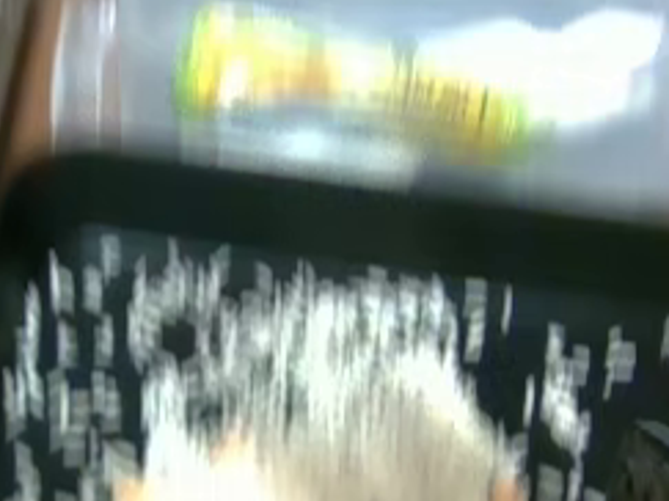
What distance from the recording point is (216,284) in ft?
0.956

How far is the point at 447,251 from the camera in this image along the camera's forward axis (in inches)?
12.13

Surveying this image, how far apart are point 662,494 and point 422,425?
0.178 meters

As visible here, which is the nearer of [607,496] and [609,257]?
[607,496]

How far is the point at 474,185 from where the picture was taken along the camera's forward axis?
29.9cm

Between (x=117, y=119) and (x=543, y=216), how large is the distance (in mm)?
156

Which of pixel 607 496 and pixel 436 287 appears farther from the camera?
pixel 436 287

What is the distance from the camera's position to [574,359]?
30.1 centimetres

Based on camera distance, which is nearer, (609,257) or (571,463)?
(571,463)

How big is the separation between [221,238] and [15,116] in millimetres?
100

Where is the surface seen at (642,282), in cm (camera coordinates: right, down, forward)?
(9.7, 0.9, 31.6)

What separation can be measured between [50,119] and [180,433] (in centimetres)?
14.3

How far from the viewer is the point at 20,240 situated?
0.271 metres

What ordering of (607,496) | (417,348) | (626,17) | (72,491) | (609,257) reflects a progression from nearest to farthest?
1. (72,491)
2. (607,496)
3. (417,348)
4. (609,257)
5. (626,17)

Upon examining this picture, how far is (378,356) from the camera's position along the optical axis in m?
0.286

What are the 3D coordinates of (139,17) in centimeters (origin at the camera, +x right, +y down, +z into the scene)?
(-8.6, -10.3, 38.1)

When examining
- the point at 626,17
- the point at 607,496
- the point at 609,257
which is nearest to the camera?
the point at 607,496

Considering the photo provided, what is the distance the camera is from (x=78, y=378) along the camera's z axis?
257 mm

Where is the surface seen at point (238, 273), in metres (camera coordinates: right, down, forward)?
(-0.032, 0.008, 0.297)

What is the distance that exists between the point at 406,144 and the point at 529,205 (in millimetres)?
48

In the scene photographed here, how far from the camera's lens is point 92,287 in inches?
11.03

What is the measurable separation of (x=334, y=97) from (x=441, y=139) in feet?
0.136

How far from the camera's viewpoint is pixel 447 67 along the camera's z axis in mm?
337
